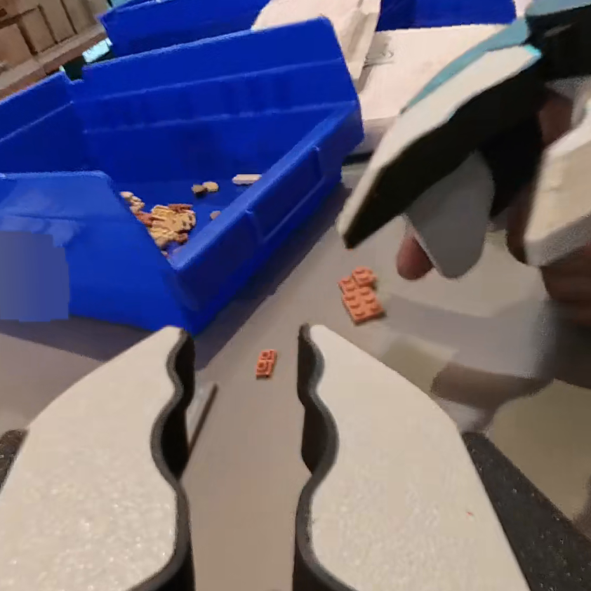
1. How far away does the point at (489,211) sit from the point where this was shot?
8.4 inches
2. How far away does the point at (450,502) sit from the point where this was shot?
3.1 inches
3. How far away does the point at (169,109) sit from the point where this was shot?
19.0 inches
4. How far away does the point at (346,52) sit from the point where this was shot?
18.2 inches
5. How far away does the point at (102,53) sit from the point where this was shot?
106.8 inches
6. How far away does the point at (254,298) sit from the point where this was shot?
13.0 inches
